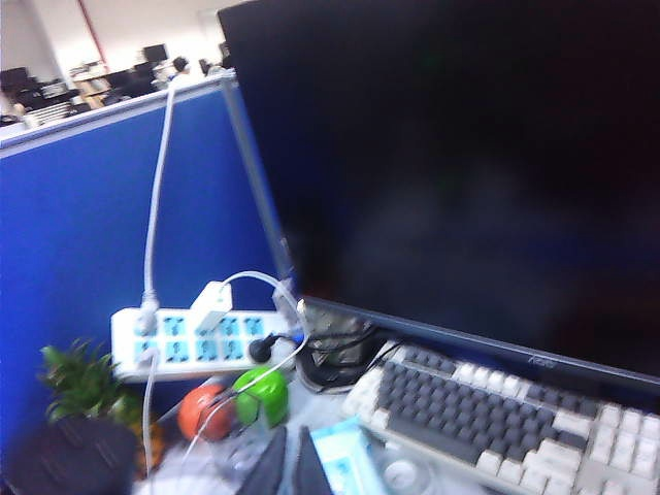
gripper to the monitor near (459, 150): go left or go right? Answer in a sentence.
With the gripper as reference, the monitor near (459, 150) sits to the right.
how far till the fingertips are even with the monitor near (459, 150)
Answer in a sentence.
Ignoring sideways offset, the monitor near (459, 150) is ahead of the fingertips along the gripper's axis by 30.3 centimeters.
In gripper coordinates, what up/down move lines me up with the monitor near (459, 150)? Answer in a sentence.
The up/down offset of the monitor near (459, 150) from the tool axis, in the gripper's frame, is 5.0 centimeters down.
